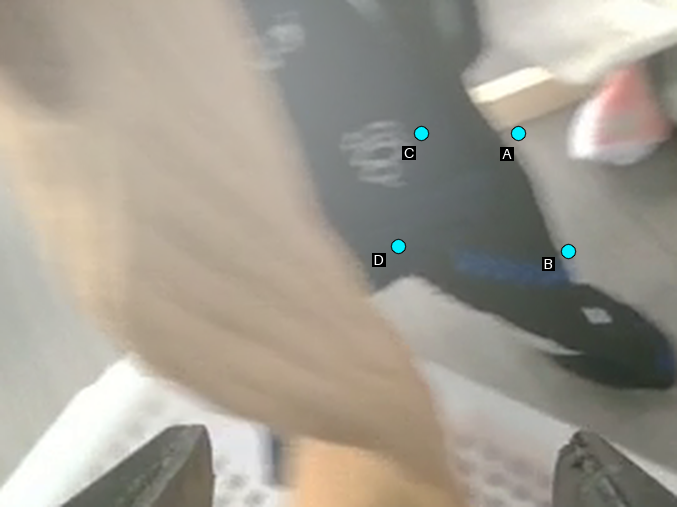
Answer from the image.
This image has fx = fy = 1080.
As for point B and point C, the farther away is point B.
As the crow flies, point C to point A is 267 mm.
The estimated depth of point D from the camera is 301 mm.
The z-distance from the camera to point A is 541 mm.
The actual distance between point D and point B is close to 210 mm.
